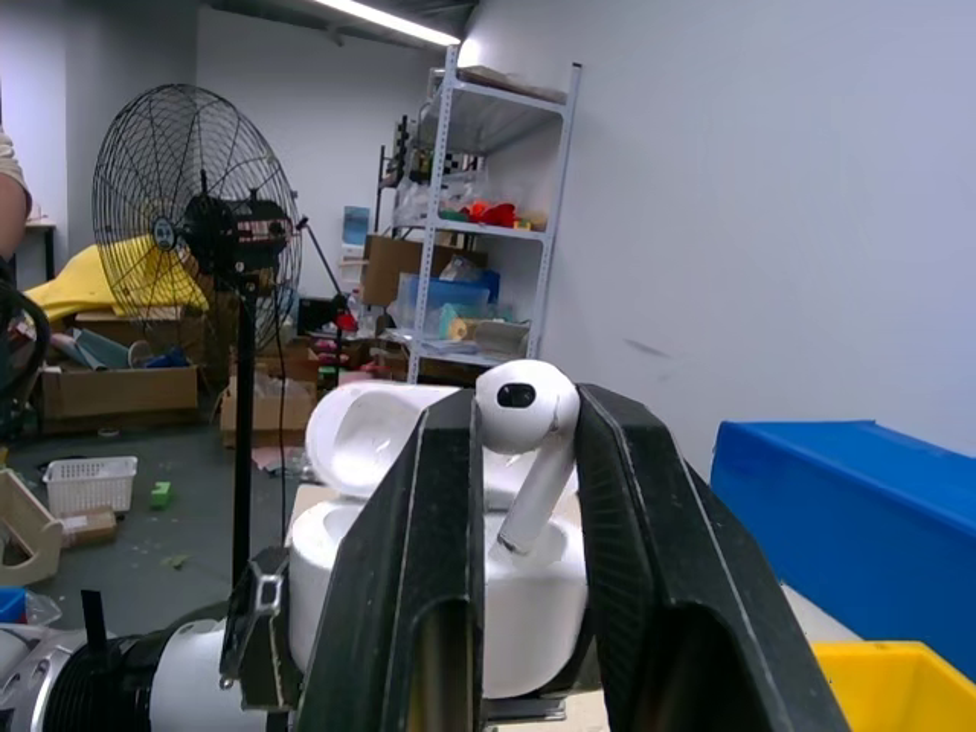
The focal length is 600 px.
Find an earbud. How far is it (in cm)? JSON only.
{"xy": [525, 420], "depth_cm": 9.2}
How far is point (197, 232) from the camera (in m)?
1.03
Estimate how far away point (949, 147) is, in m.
0.80
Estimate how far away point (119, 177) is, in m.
1.06
